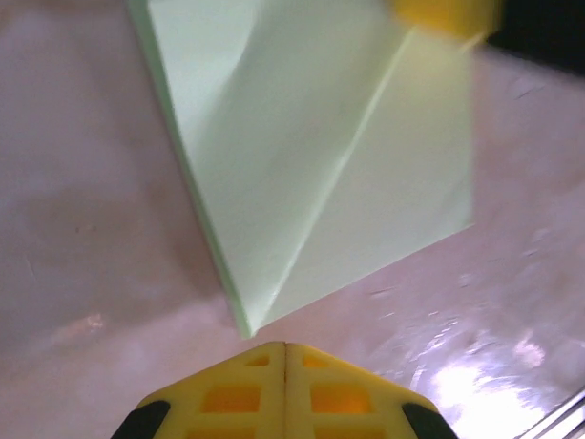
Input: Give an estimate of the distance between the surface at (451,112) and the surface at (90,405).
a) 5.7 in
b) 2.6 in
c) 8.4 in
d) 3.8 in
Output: a
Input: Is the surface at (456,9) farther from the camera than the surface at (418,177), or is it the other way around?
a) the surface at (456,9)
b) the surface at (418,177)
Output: b
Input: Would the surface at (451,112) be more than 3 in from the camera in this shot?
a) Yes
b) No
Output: a
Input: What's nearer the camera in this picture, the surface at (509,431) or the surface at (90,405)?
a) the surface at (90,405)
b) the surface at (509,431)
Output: a
